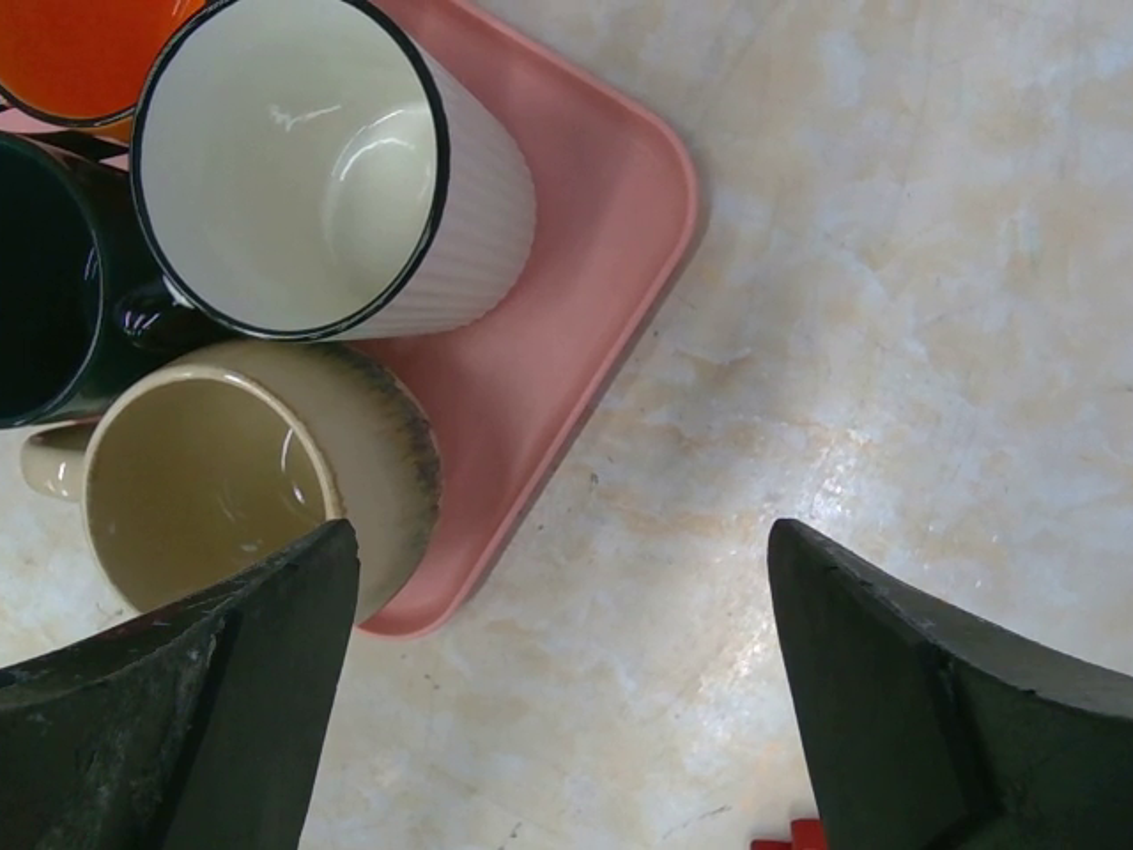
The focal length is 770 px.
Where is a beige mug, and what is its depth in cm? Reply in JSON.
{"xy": [266, 438], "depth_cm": 26.3}
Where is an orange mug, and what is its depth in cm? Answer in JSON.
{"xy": [64, 52], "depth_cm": 22.9}
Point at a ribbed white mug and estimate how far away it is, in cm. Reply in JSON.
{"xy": [335, 190], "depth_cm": 29.0}
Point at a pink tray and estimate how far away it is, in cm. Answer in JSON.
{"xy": [507, 379], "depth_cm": 28.8}
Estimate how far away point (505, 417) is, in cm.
28.9
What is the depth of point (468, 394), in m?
0.291
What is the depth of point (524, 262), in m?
0.278
